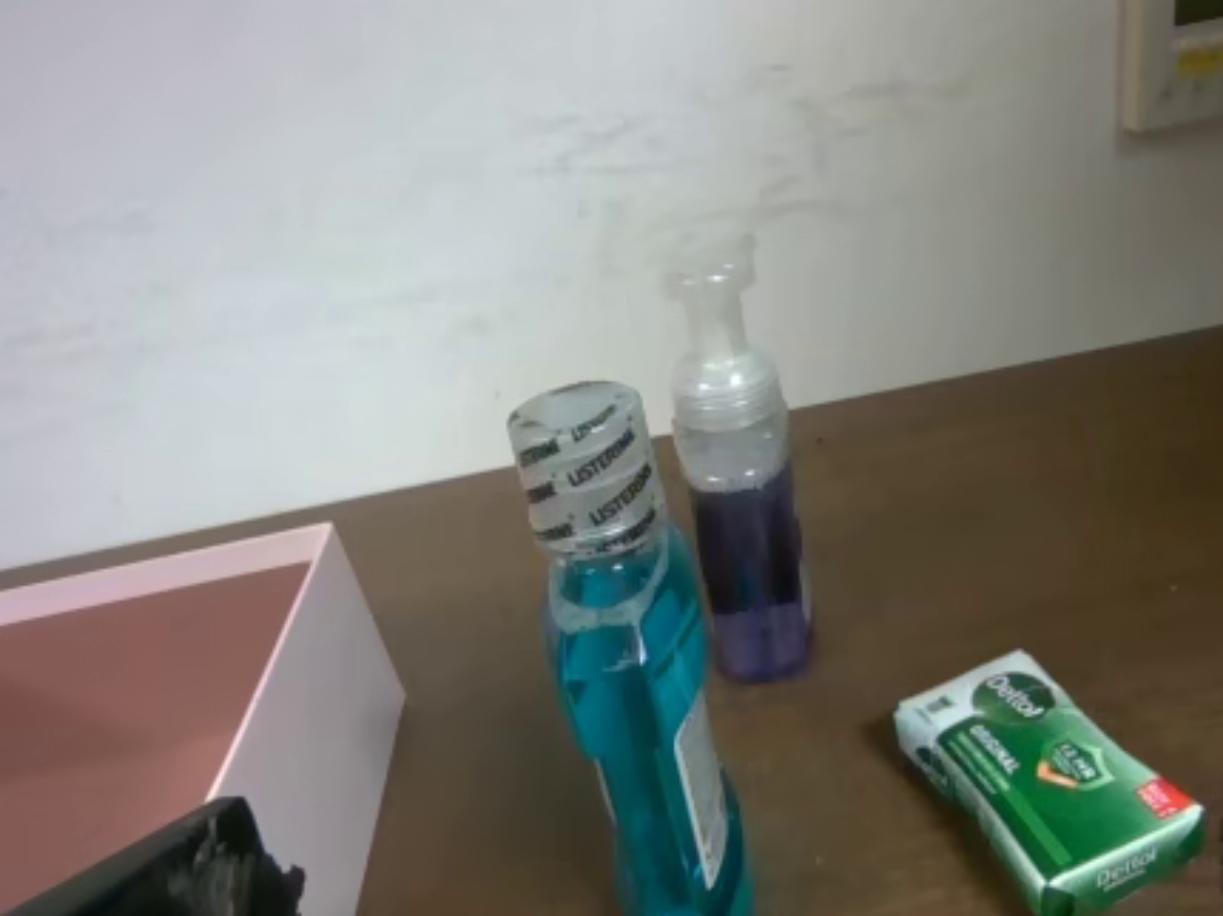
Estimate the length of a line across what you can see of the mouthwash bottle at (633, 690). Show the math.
Real size ≈ 3.5 cm
Edges: (565, 704), (705, 677)
Size in pixels = √((705 - 565)² + (704 - 677)²) = 143 px
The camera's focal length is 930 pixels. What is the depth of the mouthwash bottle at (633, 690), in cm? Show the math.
Distance from the camera = focal length · real size / size in pixels = 930 · 3.5 / 143 = 22.8 cm
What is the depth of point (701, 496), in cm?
35.5
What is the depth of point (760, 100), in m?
0.54
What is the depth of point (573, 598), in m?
0.22
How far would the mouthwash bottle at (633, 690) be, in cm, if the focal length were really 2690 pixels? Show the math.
Distance from the camera = focal length · real size / size in pixels = 2690 · 3.5 / 143 = 65.8 cm
